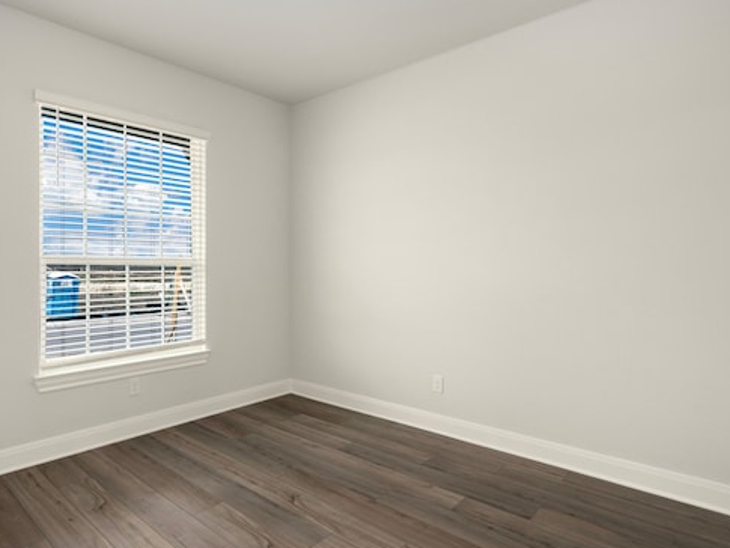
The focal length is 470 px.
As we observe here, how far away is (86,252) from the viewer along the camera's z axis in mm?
2967

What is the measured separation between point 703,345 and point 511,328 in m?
0.98

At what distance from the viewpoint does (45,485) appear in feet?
8.02

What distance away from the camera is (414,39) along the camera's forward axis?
3.22 metres

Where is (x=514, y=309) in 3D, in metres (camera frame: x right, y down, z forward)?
(0.95, 0.23, 3.16)

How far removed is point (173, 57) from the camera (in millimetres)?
3320

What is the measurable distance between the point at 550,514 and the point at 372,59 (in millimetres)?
3102

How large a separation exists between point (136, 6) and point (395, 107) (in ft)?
6.37

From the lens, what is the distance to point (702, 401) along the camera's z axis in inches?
102

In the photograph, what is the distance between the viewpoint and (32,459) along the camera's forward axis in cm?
268

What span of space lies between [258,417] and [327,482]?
1.24m

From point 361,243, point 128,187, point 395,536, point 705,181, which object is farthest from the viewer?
point 361,243

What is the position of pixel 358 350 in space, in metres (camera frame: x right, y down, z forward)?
(-0.07, 0.64, 3.99)

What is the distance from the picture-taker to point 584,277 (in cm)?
291

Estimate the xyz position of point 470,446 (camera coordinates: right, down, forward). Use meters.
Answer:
(0.69, 1.16, 3.27)

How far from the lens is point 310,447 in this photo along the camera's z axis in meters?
3.16

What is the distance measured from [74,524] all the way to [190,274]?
6.45 feet

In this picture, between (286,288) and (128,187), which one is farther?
(286,288)

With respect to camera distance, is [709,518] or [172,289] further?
[172,289]

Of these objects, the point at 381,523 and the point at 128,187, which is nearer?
the point at 381,523

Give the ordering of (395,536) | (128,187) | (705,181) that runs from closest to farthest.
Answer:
(395,536), (705,181), (128,187)

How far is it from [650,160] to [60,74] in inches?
140

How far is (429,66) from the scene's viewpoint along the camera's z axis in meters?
3.52
